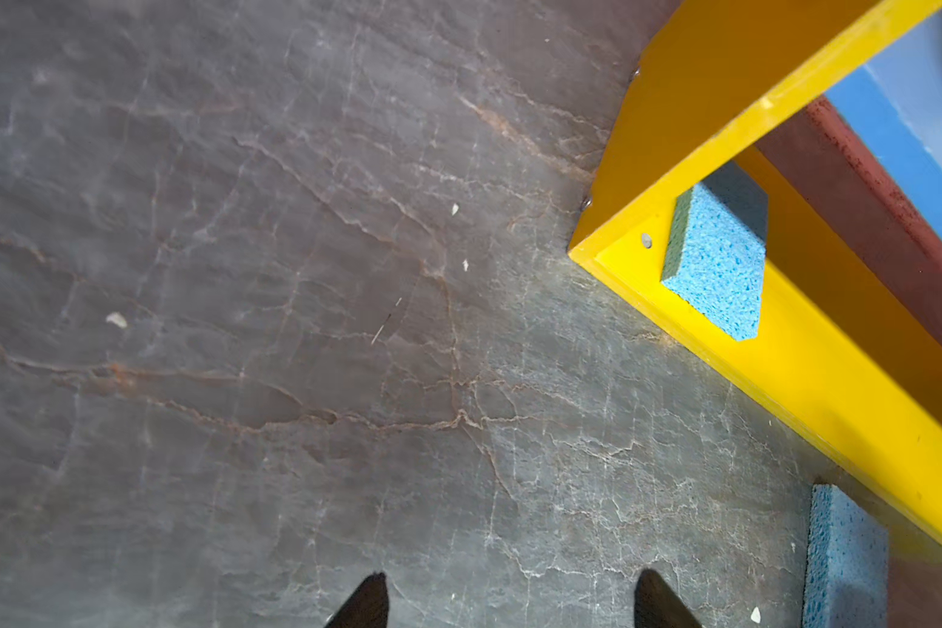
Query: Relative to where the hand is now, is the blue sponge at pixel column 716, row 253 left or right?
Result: Right.
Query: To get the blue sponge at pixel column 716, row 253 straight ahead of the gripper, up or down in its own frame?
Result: Up.
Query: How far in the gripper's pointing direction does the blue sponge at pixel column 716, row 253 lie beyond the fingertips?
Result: 20.7 cm.
